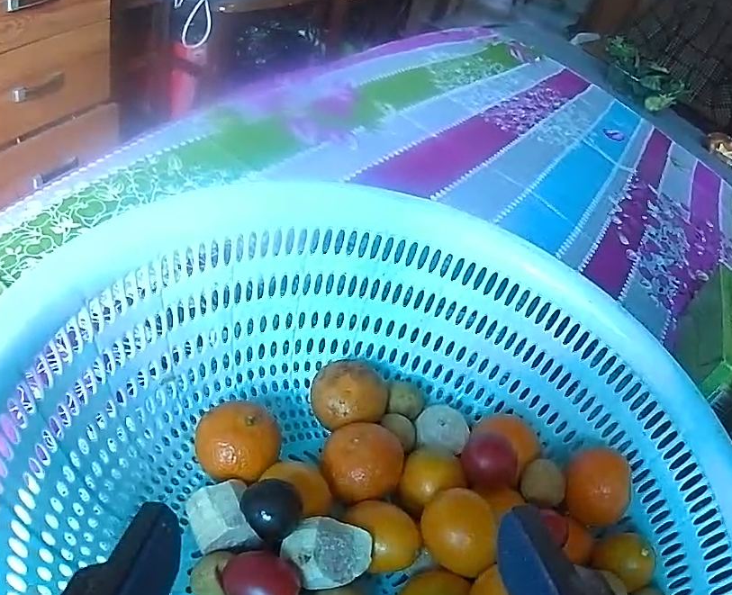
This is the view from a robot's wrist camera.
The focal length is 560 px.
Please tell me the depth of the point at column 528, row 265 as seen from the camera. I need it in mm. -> roughly 292 millimetres
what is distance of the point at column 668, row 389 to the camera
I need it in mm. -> roughly 259 millimetres
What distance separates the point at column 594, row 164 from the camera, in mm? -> roughly 673 millimetres
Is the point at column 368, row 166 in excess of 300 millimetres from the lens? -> yep
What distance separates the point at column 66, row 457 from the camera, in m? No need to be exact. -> roughly 0.18 metres
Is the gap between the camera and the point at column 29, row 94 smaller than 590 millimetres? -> nope
